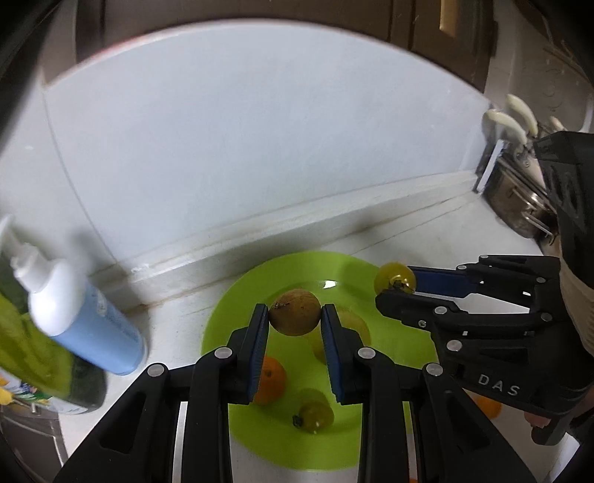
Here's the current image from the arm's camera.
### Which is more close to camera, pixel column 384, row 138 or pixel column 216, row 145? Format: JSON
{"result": "pixel column 216, row 145"}

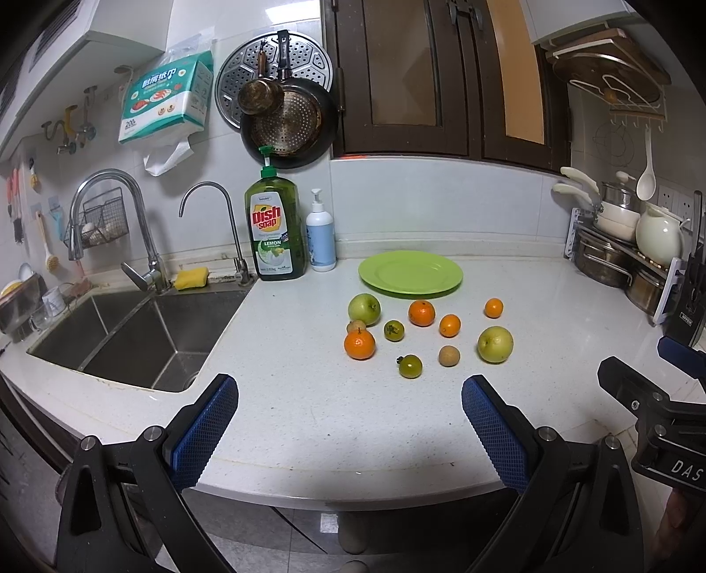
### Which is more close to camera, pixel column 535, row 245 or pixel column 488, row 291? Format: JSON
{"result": "pixel column 488, row 291"}

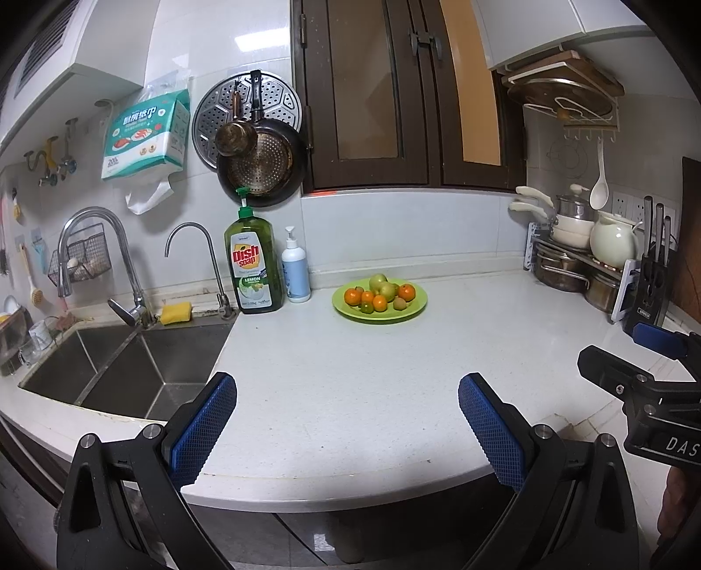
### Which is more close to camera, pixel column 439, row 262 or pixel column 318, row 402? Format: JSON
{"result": "pixel column 318, row 402"}

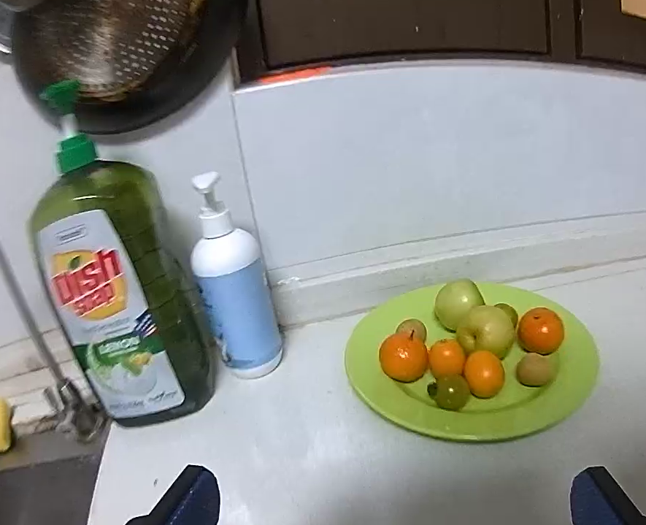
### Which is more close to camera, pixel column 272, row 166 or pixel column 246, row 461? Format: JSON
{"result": "pixel column 246, row 461"}

